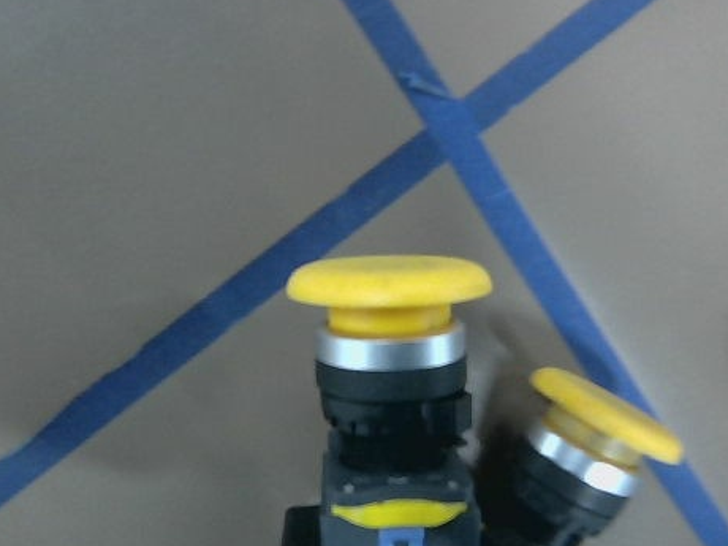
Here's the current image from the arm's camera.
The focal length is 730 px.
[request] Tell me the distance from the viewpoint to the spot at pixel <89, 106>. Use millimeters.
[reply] About 171 millimeters.
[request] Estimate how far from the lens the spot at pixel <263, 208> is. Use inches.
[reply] About 7.2 inches.
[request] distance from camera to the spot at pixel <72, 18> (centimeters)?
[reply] About 16.8 centimeters.
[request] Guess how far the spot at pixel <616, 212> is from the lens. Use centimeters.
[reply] About 20.2 centimeters.
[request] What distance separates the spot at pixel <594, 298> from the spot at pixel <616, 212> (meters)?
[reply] About 0.024 meters.
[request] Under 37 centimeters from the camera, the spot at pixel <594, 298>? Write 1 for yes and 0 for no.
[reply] 1
